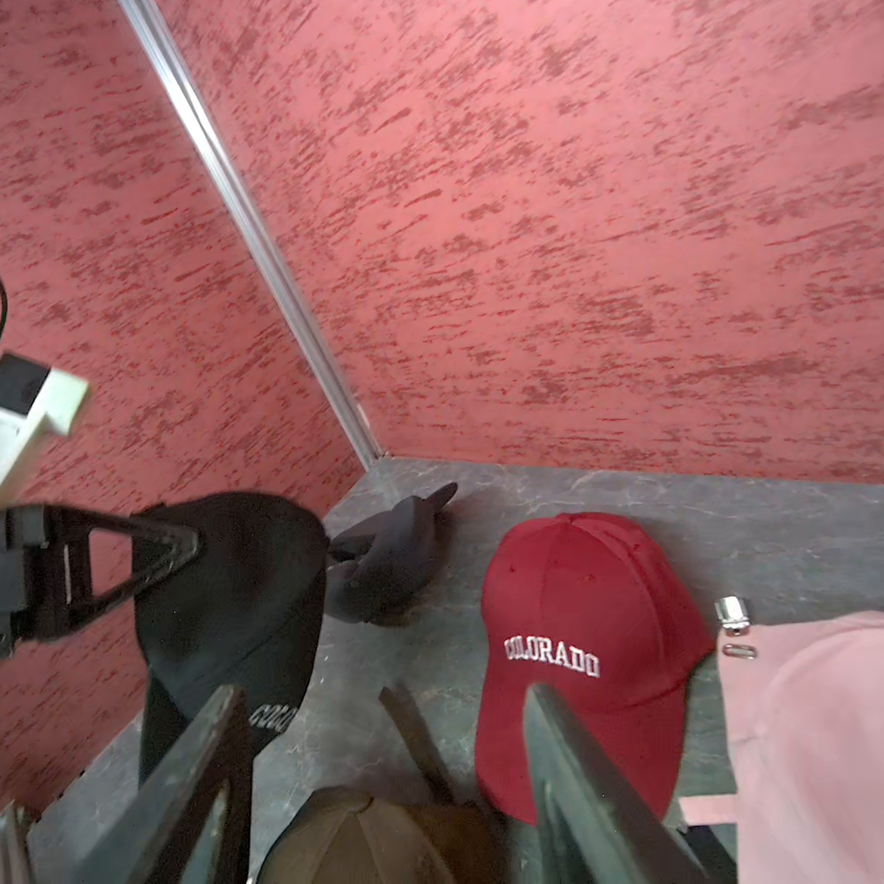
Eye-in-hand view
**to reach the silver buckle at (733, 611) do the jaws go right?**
Yes

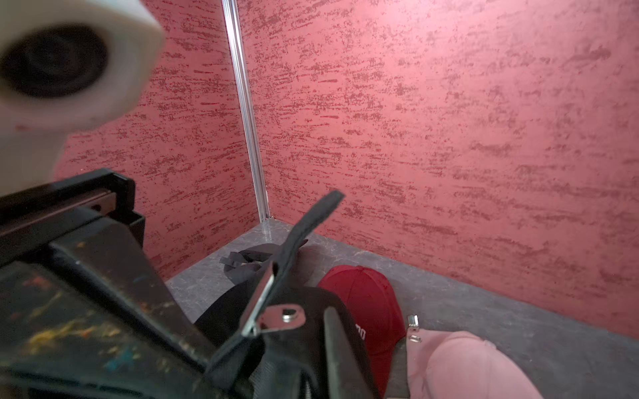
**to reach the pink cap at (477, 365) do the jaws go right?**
Yes

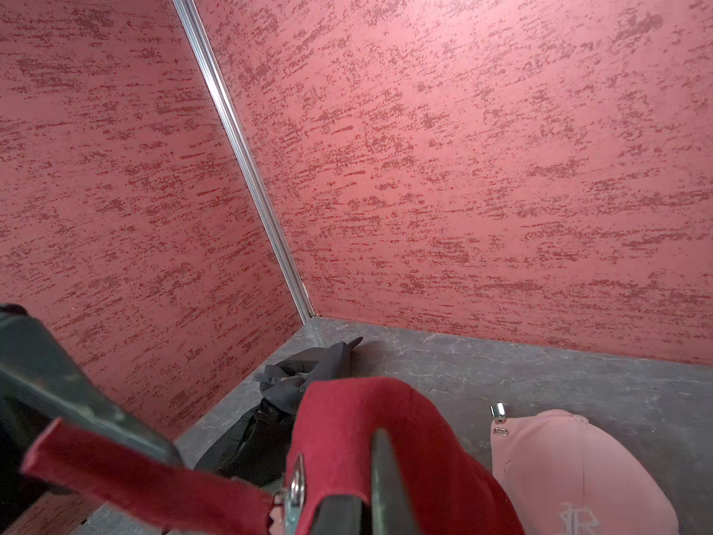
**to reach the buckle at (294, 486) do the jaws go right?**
No

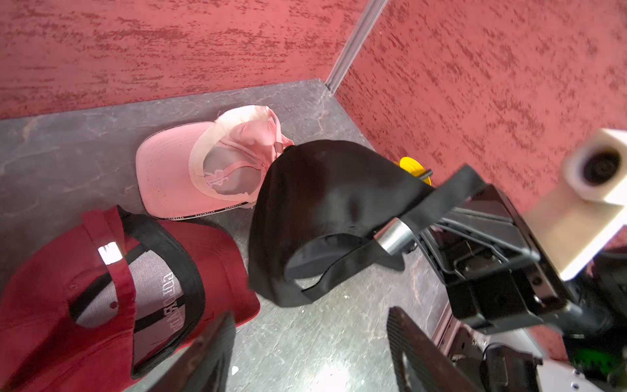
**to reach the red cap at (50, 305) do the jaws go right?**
No

